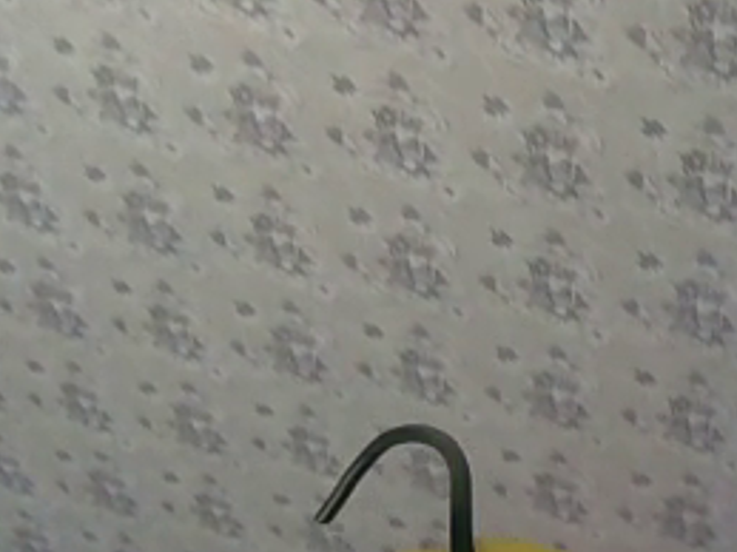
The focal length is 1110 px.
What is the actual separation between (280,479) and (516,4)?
0.412 m

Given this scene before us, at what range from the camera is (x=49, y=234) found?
753 millimetres

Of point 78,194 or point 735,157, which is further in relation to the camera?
point 78,194

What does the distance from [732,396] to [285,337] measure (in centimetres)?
28.9

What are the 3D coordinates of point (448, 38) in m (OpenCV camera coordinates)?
(0.043, -0.129, 0.593)

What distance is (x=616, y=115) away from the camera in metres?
0.592

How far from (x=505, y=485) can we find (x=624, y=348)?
0.491ft

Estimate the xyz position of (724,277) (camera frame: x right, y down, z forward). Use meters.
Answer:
(0.206, 0.001, 0.632)

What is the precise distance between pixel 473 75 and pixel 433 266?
132 millimetres

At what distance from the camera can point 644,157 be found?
602 millimetres

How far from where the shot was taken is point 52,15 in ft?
2.146

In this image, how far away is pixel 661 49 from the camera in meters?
0.563

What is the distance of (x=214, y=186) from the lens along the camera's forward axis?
693 mm

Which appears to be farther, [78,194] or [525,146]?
[78,194]

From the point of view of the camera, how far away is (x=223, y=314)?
2.467 ft

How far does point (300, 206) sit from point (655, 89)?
22.8 centimetres

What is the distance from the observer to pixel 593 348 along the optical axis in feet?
2.248

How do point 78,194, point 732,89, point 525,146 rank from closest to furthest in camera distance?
point 732,89 → point 525,146 → point 78,194

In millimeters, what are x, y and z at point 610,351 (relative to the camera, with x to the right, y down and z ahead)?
(150, 46, 683)

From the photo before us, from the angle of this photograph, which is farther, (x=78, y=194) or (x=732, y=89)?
(x=78, y=194)

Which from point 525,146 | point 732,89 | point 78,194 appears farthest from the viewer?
point 78,194

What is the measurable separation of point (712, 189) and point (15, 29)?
0.417m

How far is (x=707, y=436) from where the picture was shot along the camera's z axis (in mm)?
701
